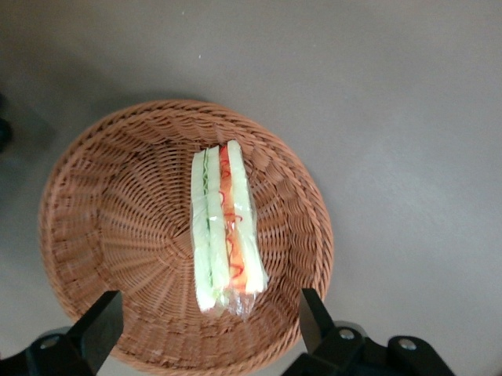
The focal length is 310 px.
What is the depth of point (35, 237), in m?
0.351
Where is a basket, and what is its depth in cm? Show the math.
Position in the image: (102, 234)
Edges: (40, 237), (332, 237)
Size in pixels = 332 - 40 = 292 px
Physical size ~ 27.4 cm
Distance = focal length * physical size / size in pixels = 310 * 27.4 / 292 = 29.1 cm
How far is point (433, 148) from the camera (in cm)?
31.7
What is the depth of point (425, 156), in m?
0.319
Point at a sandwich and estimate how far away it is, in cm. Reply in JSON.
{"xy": [223, 232], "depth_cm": 23.6}
